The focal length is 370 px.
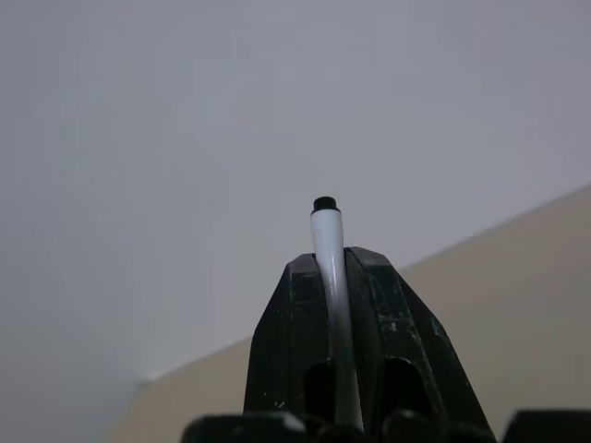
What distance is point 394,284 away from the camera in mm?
73

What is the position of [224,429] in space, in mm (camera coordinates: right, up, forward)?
(-10, -29, 51)

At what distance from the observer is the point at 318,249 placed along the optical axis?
9.3 centimetres

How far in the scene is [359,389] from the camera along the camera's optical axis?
7.3 cm

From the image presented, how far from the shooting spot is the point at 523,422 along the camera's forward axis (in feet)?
0.165

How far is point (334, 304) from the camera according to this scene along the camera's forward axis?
0.274 ft

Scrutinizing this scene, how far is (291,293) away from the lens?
2.89 inches

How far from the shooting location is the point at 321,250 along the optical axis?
0.092 metres

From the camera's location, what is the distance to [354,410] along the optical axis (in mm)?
75

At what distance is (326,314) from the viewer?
68mm
